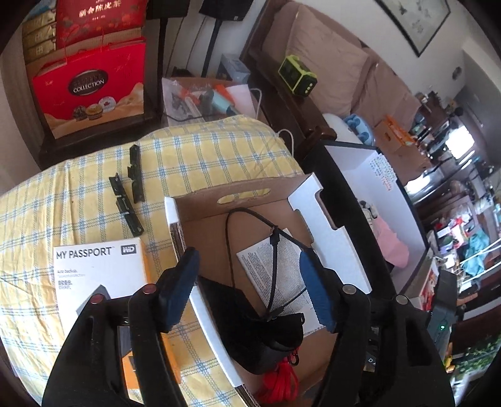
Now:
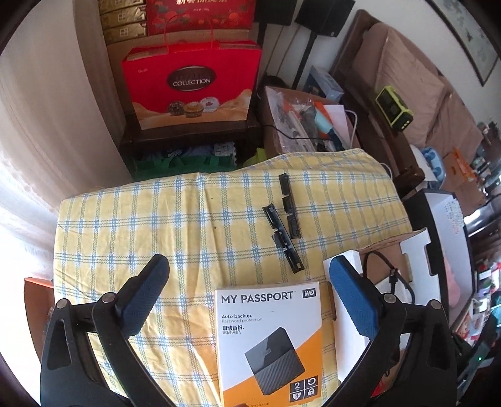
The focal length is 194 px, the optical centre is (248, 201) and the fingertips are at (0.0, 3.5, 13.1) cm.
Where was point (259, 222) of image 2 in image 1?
[106, 192]
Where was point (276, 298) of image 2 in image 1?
[96, 254]
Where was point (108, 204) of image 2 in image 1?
[12, 199]
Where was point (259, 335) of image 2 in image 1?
[83, 291]
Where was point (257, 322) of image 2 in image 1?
[81, 278]
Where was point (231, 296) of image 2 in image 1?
[63, 252]
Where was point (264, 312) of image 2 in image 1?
[86, 267]
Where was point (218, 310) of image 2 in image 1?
[55, 266]
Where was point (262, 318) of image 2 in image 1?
[85, 274]
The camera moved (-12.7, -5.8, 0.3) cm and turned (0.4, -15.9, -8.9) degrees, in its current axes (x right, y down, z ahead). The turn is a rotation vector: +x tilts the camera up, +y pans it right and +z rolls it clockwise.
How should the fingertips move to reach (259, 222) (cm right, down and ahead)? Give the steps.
In image 1: (106, 192)
Lens distortion: too large to triangulate
Depth ~ 23.1 cm
Right of the camera = (x - centre x) * depth / focal length = (259 - 248) * 23.1 / 194 = 1.3 cm
Down from the camera = (y - centre y) * depth / focal length = (222 - 201) * 23.1 / 194 = 2.5 cm
From the fingertips = (right, down, depth) - fingertips = (1.3, 2.5, 23.1) - (0.0, 3.5, 13.1) = (1.3, -1.0, 10.0) cm
Between the fingers? no
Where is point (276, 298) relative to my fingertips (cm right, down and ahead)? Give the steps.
In image 1: (96, 254)
Lens distortion: too large to triangulate
Depth ~ 15.8 cm
Right of the camera ~ 2.5 cm
Down from the camera ~ 8.8 cm
From the fingertips = (right, down, depth) - fingertips = (2.5, 8.8, 15.8) - (0.0, 3.5, 13.1) = (2.5, 5.3, 2.7) cm
Between the fingers? no
